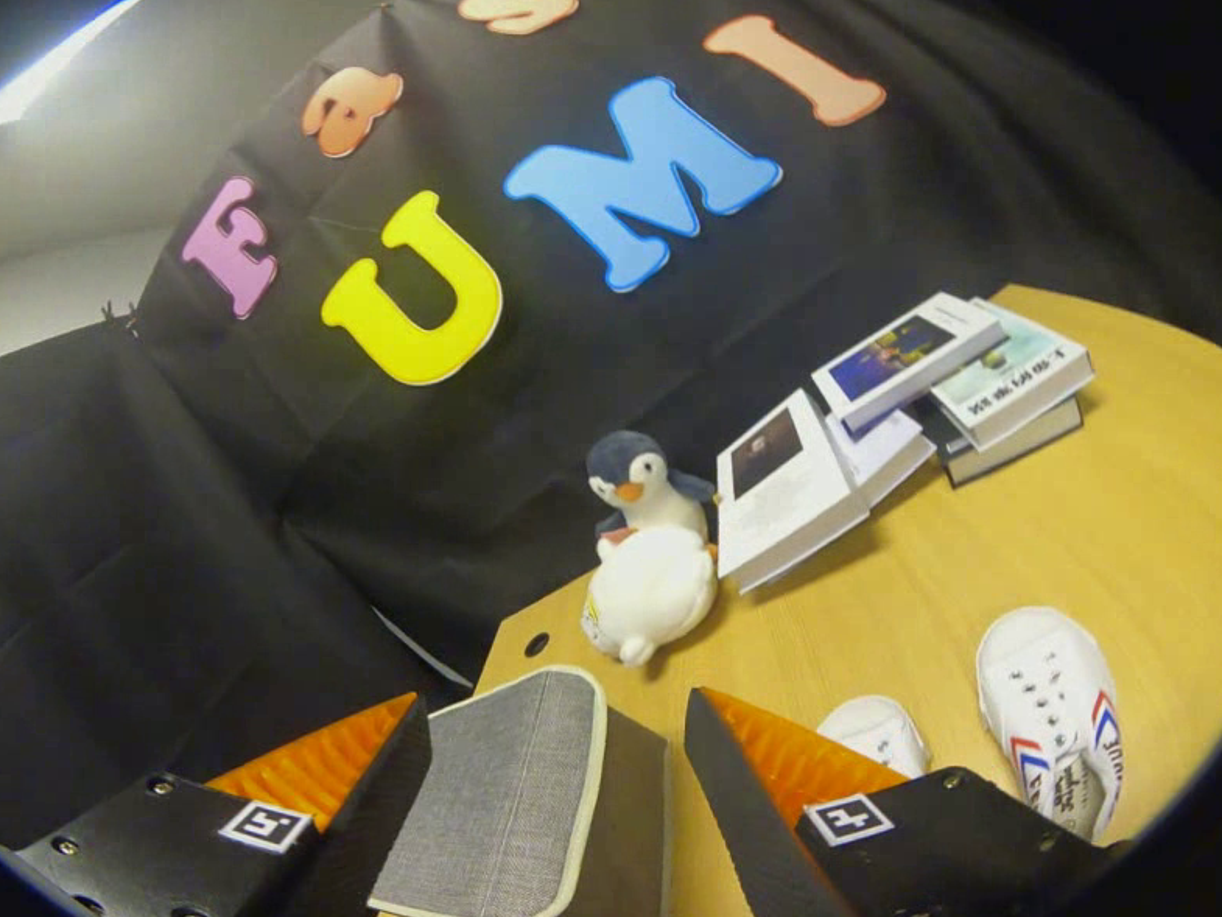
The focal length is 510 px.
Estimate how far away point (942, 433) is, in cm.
41.5
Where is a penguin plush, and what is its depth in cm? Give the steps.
Pixel: (657, 498)
Edge pixels: (598, 496), (708, 481)
Span in pixels = √((708 - 598)² + (496 - 481)²) = 111 px
Actual span ≈ 14.1 cm
Depth = focal length · actual span / span in pixels = 510 · 14.1 / 111 = 64.8 cm
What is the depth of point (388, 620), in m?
1.18
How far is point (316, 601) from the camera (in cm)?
105.0
